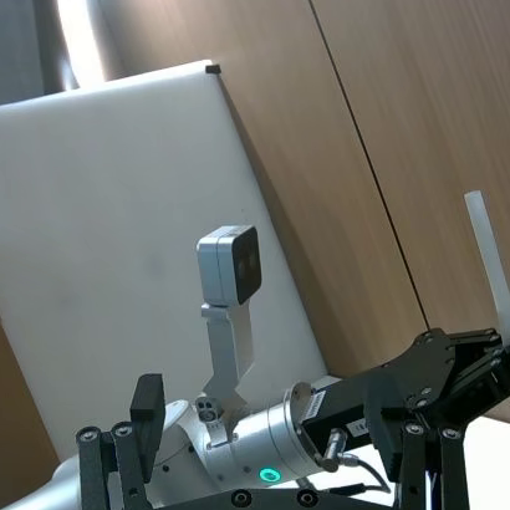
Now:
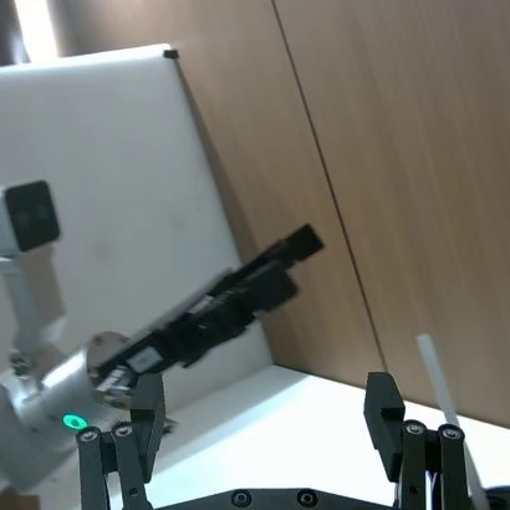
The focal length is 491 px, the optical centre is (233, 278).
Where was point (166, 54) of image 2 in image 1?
[207, 69]
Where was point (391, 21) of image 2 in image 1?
[437, 21]
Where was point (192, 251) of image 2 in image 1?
hidden
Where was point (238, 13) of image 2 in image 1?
[278, 23]
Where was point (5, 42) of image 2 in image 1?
[55, 69]
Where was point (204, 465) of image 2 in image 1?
hidden
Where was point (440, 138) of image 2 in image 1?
[496, 137]
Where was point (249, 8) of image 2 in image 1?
[289, 18]
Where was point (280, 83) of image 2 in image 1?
[324, 91]
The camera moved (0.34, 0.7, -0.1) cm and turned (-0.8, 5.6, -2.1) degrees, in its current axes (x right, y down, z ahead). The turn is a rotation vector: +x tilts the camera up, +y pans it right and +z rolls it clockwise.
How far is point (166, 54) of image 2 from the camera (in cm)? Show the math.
Same point in image 1: (207, 69)
Lens distortion: small
Corrected for the turn = (207, 69) rotated by (0.8, -5.6, 2.1) degrees = (166, 57)
Disparity in y = 57 − 54 = 3 px, too small to triangulate
Estimated depth ≈ 92.3 cm
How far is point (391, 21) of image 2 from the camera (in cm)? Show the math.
Same point in image 1: (437, 21)
Lens distortion: small
Corrected for the turn = (437, 21) rotated by (0.8, -5.6, 2.1) degrees = (393, 28)
Disparity in y = 28 − 21 = 7 px, too small to triangulate
Estimated depth ≈ 49.9 cm
